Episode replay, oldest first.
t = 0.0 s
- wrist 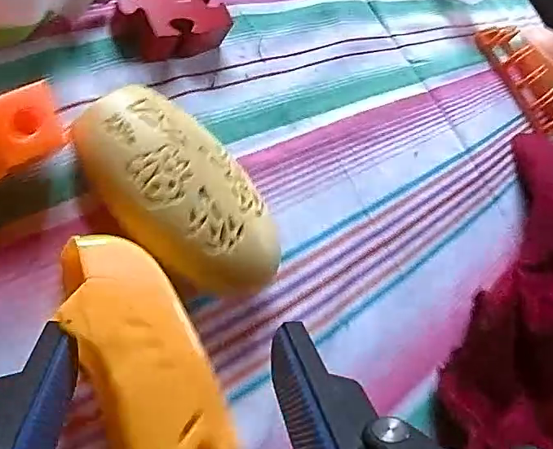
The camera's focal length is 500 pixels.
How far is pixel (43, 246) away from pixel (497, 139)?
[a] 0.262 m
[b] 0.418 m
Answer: a
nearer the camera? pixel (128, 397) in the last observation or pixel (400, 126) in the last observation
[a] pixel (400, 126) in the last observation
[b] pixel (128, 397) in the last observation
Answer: b
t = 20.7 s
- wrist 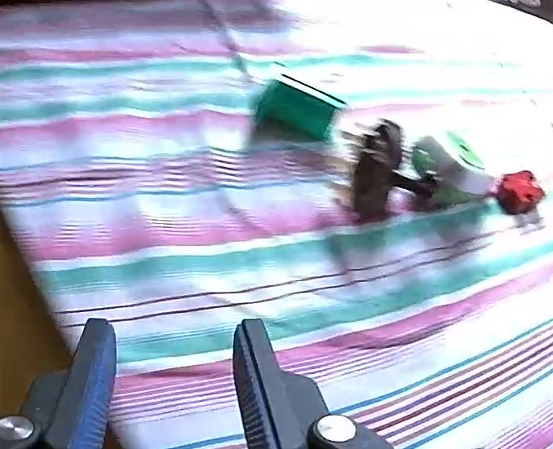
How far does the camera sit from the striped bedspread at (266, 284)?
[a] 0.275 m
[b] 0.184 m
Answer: a
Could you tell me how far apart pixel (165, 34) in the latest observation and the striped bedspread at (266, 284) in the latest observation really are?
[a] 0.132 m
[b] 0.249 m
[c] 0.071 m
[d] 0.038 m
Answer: b
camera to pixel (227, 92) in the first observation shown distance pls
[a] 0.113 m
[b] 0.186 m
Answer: b
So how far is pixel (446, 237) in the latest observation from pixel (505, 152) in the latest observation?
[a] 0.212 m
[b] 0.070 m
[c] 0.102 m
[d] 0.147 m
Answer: d
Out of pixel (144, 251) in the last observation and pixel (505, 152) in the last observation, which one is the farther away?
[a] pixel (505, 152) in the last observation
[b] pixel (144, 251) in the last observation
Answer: a
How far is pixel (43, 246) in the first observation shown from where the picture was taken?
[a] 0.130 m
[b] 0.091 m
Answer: a
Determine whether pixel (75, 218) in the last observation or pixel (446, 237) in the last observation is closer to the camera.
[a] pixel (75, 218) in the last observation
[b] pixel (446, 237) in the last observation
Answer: a
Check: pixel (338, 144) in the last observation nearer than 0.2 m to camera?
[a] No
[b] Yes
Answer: a
